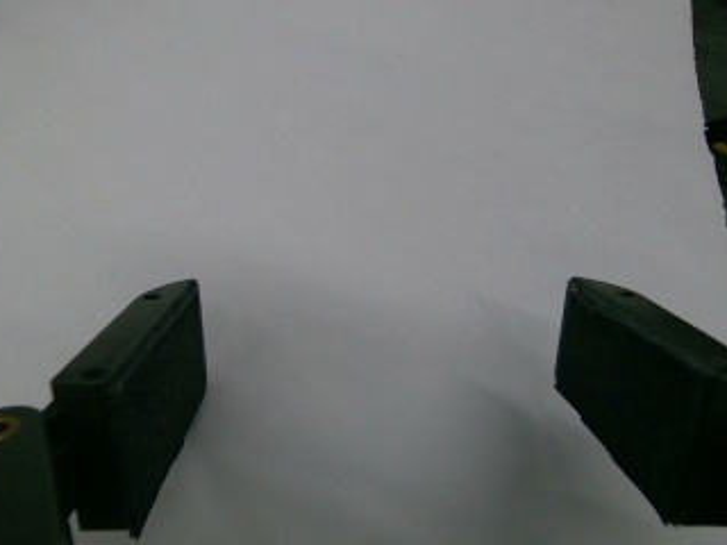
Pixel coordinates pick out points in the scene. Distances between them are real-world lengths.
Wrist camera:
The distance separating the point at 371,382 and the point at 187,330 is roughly 4.7 centimeters.
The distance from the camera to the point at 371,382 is 11.3 centimeters.
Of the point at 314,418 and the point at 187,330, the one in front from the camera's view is the point at 187,330.
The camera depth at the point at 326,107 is 16.1 centimeters.
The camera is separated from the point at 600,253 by 14.8 centimeters.
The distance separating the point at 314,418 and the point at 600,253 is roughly 9.7 centimeters.
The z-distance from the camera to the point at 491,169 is 15.9 centimeters.
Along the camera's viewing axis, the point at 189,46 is 16.4 centimeters out.
